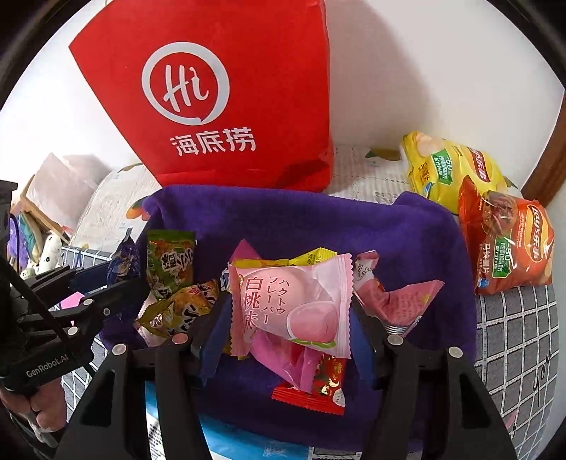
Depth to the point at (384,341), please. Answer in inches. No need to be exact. It's roughly 3 inches from the lens.
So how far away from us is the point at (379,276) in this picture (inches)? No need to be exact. Maybe 7 inches.
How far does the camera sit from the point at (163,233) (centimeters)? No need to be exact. Estimated at 18 centimeters.
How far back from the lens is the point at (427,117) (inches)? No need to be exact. Looks like 9 inches.
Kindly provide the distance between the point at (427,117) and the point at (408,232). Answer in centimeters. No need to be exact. About 19 centimeters apart.
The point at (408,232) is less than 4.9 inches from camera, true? No.
